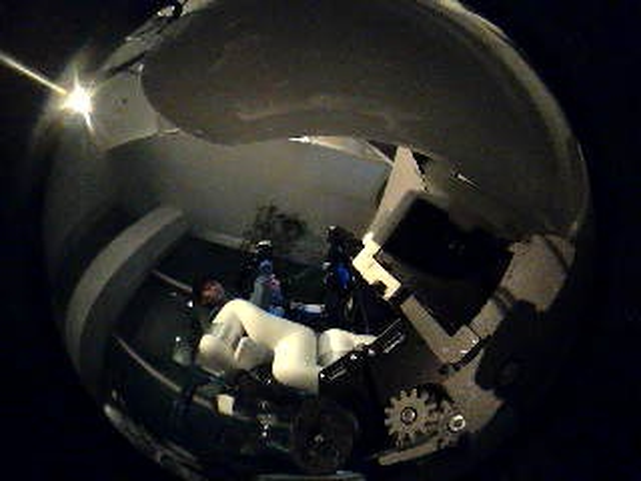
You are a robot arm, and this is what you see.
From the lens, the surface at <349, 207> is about 2.1 m away.
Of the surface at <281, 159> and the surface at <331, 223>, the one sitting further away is the surface at <331, 223>.
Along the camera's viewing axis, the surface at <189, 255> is 2.2 m out.
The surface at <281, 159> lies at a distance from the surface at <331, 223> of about 1.2 m.
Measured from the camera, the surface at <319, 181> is 1.9 m away.
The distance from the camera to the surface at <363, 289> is 0.7 m.
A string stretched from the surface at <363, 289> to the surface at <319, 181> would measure 1.6 m.
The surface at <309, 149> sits 1.7 m from the camera.
